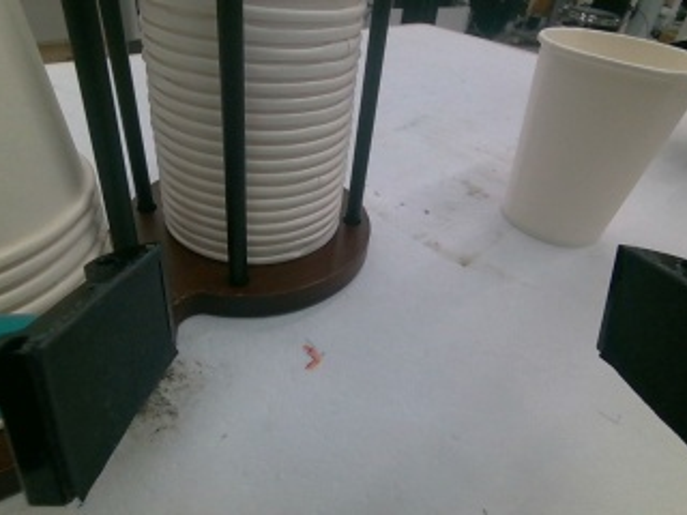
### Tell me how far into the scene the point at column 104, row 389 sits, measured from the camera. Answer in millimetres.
68 mm.

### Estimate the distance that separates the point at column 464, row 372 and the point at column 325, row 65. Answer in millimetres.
113 mm.

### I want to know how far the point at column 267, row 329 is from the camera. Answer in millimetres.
166 mm.

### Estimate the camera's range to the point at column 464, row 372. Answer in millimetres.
161 mm.

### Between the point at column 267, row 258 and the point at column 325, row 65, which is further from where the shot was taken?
The point at column 267, row 258.

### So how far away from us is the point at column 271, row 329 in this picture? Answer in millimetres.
166 mm.

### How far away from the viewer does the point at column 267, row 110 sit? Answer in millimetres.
146 mm.

